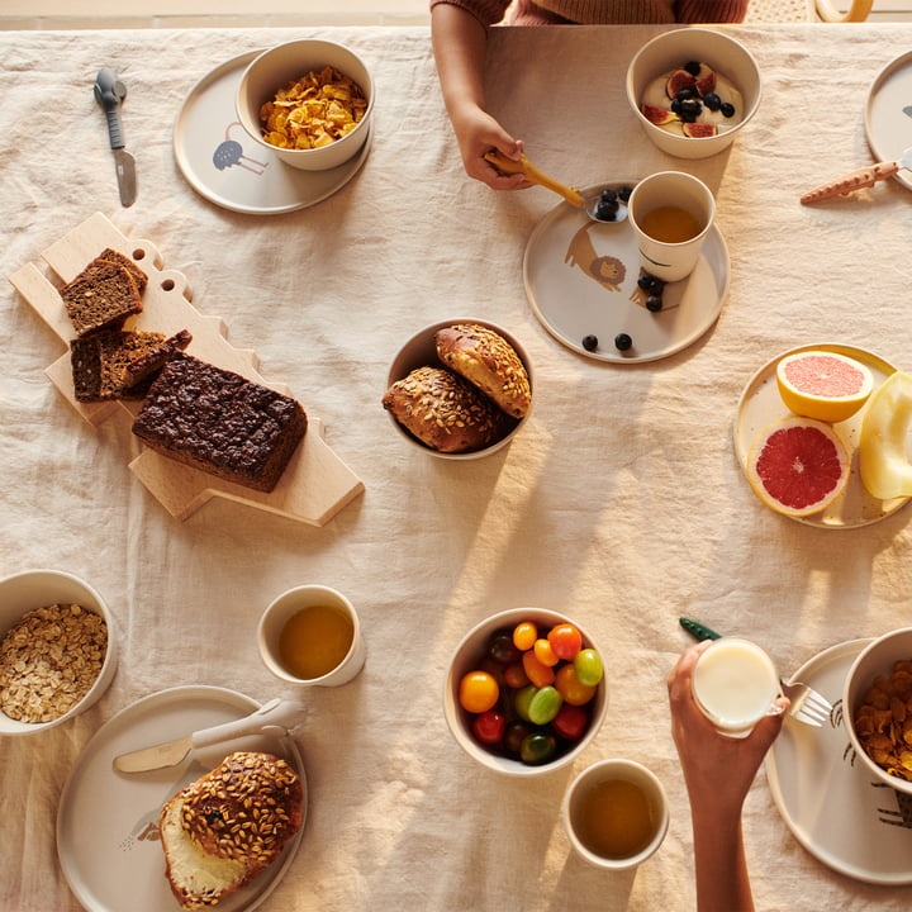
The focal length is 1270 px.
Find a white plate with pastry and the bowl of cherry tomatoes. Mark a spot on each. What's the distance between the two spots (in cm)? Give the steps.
White plate with pastry: pixel (138, 799), depth ≈ 112.0 cm
Bowl of cherry tomatoes: pixel (525, 692), depth ≈ 106.5 cm
Difference across the image ≈ 35.3 cm
Depth difference = 112.0 - 106.5 = 5.5 cm
Distance = √(difference across the image² + depth difference²) = √(35.3² + 5.5²) = 35.7 cm
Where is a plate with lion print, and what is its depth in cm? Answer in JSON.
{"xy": [612, 290], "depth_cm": 120.7}
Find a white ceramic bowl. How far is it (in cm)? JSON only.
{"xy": [471, 663], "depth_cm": 108.0}
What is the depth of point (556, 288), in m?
1.218
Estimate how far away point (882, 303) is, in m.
1.174
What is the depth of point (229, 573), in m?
1.179
